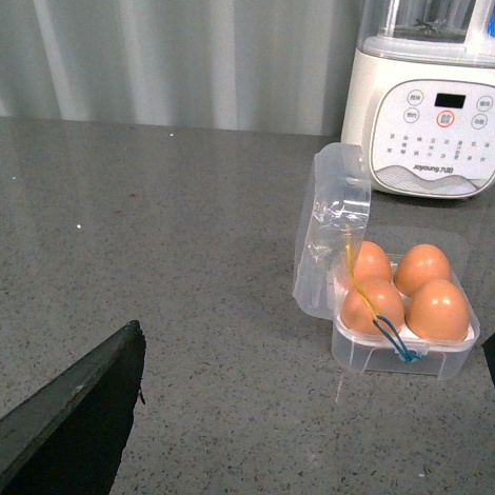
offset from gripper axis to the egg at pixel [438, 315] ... right: 10 centimeters, then down: 11 centimeters
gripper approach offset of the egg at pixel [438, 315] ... 14 centimeters
